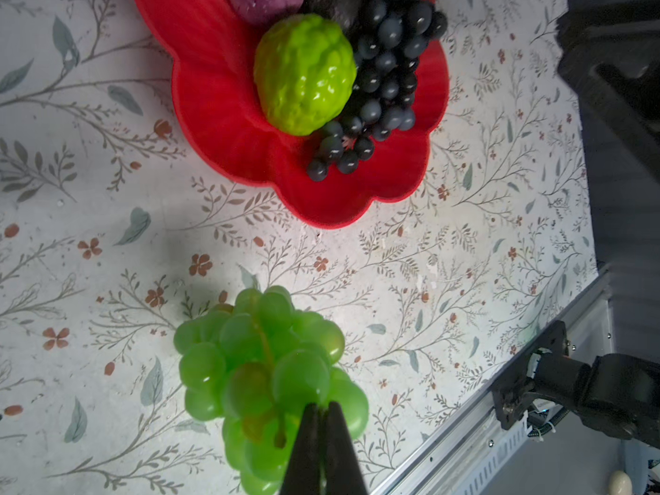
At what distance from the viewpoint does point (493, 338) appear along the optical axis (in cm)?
44.0

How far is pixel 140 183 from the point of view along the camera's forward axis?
0.691ft

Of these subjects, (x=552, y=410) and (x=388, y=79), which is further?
(x=552, y=410)

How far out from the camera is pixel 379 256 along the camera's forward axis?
0.328m

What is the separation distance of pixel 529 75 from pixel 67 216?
567mm

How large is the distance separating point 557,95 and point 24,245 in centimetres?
66.8

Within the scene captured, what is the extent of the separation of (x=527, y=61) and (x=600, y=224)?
365mm

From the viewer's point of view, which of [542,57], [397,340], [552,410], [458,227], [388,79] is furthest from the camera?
[552,410]

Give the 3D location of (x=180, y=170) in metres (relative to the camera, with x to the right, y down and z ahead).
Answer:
(-0.108, -0.052, 0.224)

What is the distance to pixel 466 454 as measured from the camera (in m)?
0.418

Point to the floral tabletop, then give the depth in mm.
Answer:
(15,203), 177 mm

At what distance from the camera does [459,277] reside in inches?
15.64

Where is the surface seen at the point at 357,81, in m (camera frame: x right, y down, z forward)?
(0.022, -0.129, 0.261)

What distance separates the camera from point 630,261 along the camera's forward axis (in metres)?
0.616

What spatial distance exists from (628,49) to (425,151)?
0.490ft

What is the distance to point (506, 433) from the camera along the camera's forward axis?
18.37 inches

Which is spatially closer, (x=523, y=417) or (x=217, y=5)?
(x=217, y=5)

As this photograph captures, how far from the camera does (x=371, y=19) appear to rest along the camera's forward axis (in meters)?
0.234
